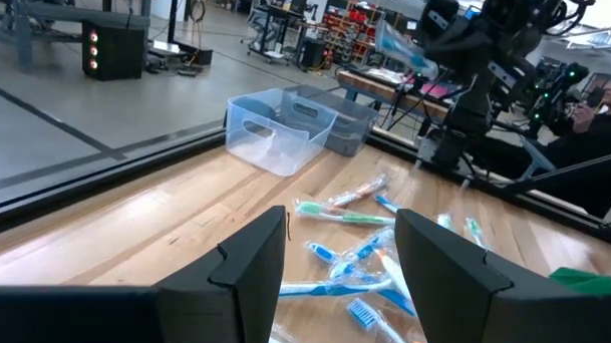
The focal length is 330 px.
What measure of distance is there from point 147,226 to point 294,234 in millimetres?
158

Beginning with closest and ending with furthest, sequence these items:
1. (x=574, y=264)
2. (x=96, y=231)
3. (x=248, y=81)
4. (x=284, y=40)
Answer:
1. (x=96, y=231)
2. (x=574, y=264)
3. (x=248, y=81)
4. (x=284, y=40)

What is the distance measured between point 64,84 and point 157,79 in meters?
0.93

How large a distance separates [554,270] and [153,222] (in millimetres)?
559

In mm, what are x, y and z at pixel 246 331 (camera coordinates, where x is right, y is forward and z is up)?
(-12, 64, -31)

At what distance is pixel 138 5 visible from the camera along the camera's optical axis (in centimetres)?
336.0

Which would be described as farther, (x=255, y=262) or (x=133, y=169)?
(x=133, y=169)

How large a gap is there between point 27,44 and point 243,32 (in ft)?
10.59

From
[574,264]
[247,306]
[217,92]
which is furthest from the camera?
[217,92]

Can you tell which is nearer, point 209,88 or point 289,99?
point 289,99

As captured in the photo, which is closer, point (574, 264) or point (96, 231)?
point (96, 231)

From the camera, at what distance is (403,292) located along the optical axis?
31.5cm

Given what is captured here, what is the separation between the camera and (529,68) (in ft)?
1.28

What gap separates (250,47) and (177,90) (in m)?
2.40

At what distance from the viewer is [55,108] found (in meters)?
2.34

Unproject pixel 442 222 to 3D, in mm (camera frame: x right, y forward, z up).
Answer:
(215, 503, -79)

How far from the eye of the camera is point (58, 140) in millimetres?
1986

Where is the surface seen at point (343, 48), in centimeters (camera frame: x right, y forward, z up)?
(58.3, 492.8, 187.0)

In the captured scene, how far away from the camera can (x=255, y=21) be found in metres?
5.27

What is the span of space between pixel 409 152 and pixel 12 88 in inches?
117.62

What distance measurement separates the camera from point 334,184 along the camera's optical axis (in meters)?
0.54

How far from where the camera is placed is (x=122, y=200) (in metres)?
0.36

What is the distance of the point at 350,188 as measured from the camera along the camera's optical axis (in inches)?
21.10
